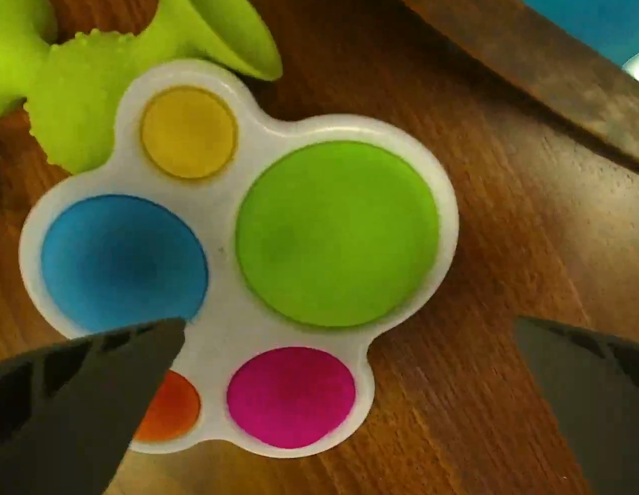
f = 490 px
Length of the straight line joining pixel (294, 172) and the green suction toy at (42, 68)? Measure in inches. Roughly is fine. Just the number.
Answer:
3
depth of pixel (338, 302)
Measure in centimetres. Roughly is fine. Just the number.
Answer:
14
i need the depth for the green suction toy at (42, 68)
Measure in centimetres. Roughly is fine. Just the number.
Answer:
14
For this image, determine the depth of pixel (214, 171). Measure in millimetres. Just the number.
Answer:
132
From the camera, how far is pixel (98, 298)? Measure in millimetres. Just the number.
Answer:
144
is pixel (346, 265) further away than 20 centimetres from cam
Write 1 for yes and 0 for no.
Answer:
0
